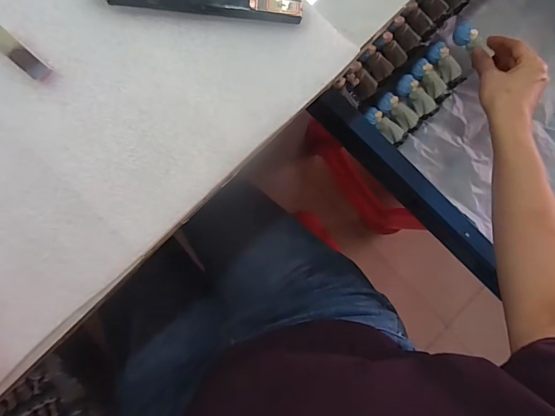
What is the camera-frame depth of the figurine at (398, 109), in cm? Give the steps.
Edges: (382, 97), (416, 127)
True span across the view ≈ 5.6 cm
Span in pixels = sqrt((416 - 382)^2 + (127 - 97)^2) = 45 px
Focal length ≈ 390 px
Depth = focal length * true span / span in pixels = 390 * 5.6 / 45 = 48.5 cm
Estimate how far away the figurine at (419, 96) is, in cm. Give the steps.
Edges: (399, 79), (432, 113)
True span across the view ≈ 5.9 cm
Span in pixels = sqrt((432 - 399)^2 + (113 - 79)^2) = 47 px
Depth = focal length * true span / span in pixels = 390 * 5.9 / 47 = 49.0 cm
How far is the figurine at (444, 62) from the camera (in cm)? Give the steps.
Edges: (431, 45), (458, 80)
True span across the view ≈ 5.6 cm
Span in pixels = sqrt((458 - 431)^2 + (80 - 45)^2) = 44 px
Depth = focal length * true span / span in pixels = 390 * 5.6 / 44 = 49.6 cm
